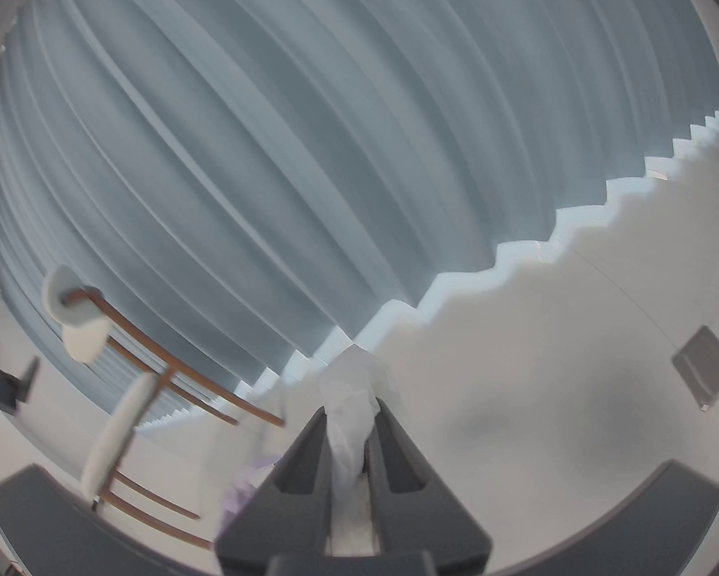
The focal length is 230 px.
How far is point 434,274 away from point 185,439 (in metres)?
1.595

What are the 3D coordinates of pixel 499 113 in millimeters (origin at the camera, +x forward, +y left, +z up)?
(355, -288, 356)

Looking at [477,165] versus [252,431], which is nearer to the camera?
[477,165]

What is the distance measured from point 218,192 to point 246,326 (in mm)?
473

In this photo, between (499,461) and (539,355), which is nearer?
(499,461)

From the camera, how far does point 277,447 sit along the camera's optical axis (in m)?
0.613

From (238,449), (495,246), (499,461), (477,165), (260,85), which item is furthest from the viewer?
(238,449)

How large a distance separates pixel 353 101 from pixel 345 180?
0.567 feet

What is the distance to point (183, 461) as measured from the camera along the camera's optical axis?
840 mm

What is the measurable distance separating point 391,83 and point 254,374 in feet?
3.483

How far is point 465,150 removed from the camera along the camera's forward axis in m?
0.447

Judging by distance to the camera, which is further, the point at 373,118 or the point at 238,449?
the point at 238,449

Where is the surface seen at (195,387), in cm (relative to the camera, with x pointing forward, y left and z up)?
(93.3, 81.5, -49.2)

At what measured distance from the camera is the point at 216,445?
0.792 m

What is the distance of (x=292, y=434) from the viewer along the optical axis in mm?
632

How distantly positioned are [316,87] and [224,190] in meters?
0.311

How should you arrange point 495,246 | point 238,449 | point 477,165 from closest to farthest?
point 477,165 < point 495,246 < point 238,449

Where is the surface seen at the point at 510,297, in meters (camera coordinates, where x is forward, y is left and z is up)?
(0.507, -0.371, -0.023)

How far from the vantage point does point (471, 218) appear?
1.586 feet

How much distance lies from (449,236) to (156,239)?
0.874 metres

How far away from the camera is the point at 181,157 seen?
0.405m

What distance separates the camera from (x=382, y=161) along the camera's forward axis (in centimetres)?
49.2

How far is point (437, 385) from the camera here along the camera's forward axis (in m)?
0.478
